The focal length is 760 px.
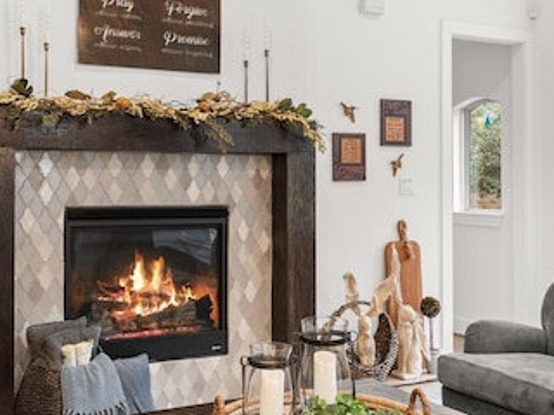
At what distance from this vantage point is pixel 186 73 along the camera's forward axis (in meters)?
4.22

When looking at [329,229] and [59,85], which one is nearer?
[59,85]

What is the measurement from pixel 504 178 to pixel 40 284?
3.74 m

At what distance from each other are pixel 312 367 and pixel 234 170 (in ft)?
7.30

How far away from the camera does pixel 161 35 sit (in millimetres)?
4126

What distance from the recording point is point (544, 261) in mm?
5665

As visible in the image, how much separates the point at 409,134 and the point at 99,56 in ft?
7.25

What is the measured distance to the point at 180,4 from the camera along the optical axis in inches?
165

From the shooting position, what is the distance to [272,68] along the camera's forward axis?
4437 millimetres

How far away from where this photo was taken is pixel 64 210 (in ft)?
12.9

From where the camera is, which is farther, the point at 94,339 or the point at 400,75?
the point at 400,75

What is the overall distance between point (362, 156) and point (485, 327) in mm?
1517

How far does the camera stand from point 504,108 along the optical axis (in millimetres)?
5979

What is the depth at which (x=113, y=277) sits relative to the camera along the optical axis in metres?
4.11

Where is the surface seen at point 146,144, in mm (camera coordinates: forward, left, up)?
(3903, 676, 327)

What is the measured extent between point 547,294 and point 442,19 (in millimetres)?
2243

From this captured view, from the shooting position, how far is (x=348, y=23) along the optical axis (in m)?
4.96

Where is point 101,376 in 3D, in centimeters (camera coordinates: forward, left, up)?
(357, 83, -80)

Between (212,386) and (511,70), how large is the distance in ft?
11.0

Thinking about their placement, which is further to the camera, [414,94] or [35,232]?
[414,94]

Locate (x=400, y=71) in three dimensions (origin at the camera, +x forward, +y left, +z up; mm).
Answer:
(5156, -837, 921)
